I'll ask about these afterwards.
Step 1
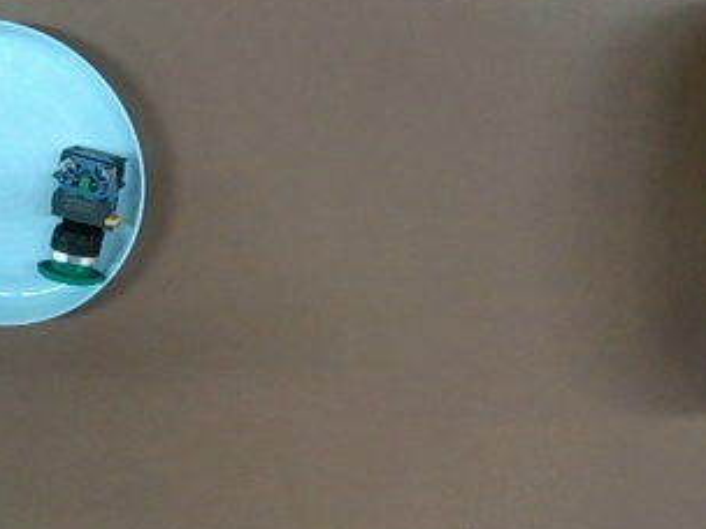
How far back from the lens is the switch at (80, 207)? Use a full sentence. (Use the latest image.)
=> Relative to the camera, the switch at (80, 207) sits at a depth of 20.4 inches.
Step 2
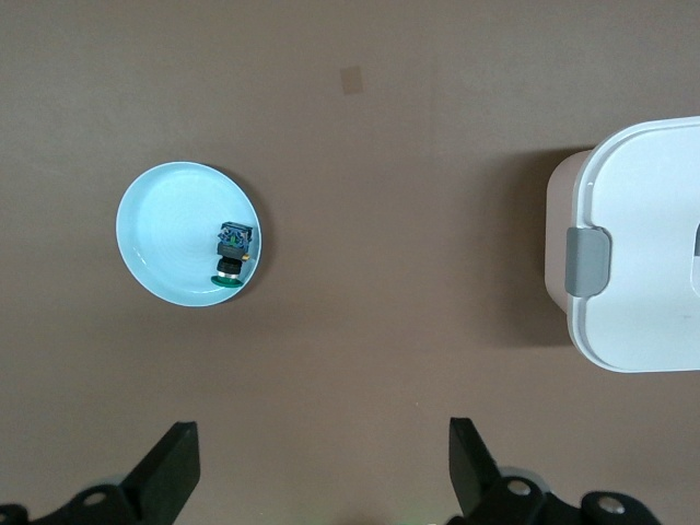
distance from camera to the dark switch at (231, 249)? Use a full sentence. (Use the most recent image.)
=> Looking through the camera, the dark switch at (231, 249) is about 20.5 inches away.
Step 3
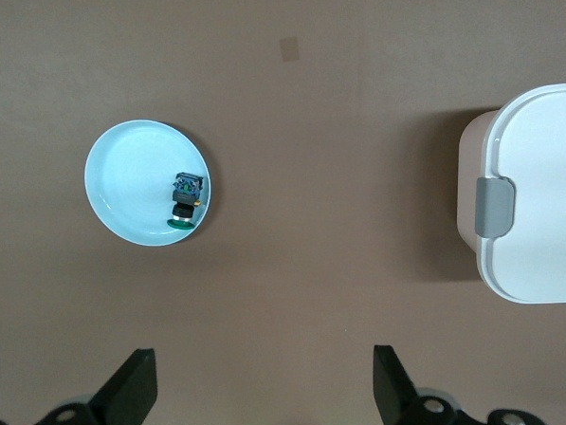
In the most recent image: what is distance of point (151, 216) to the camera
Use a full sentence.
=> The distance from the camera to point (151, 216) is 22.3 inches.
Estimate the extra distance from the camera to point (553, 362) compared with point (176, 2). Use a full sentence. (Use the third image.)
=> The depth of point (553, 362) minus the depth of point (176, 2) comes out to 3.5 inches.
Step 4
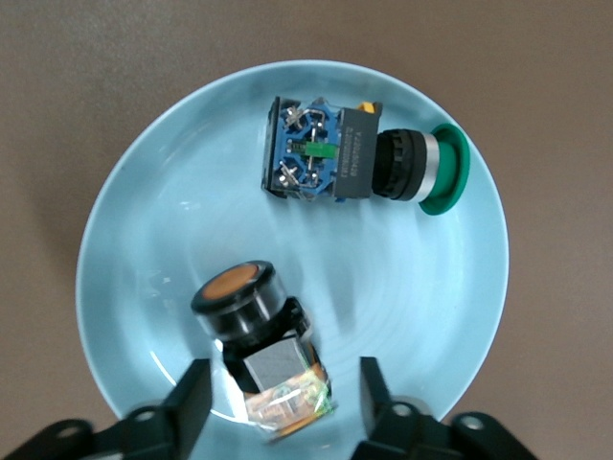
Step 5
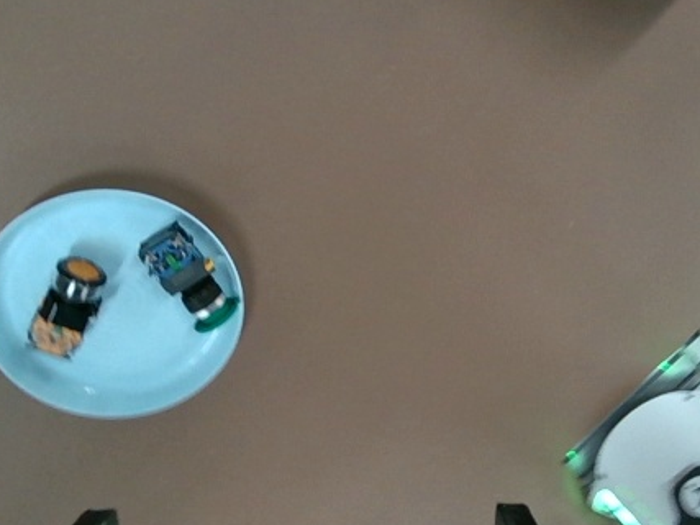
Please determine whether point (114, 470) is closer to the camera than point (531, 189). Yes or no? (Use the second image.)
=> No
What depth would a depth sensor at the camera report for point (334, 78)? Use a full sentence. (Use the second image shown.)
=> Looking through the camera, point (334, 78) is about 19.6 inches away.
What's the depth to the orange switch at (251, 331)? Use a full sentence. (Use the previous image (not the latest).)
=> The depth of the orange switch at (251, 331) is 5.4 inches.
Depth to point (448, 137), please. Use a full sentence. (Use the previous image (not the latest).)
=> The range from the camera to point (448, 137) is 5.9 inches.
